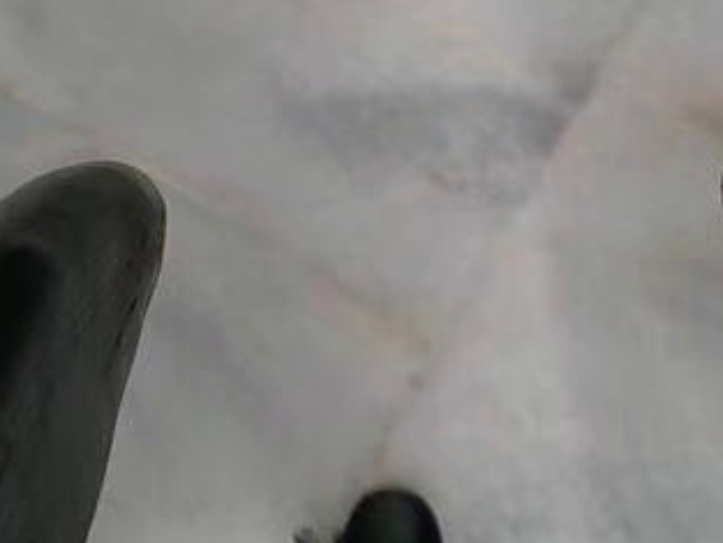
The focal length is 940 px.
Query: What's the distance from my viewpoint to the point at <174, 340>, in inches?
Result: roughly 26 inches
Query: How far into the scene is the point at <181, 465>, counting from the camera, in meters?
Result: roughly 0.67 meters
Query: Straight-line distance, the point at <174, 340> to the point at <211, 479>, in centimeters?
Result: roughly 10 centimeters
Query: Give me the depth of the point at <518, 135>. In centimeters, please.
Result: roughly 66 centimeters
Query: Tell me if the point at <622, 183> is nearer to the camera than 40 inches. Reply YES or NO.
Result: YES
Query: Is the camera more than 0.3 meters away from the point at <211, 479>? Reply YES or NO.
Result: YES
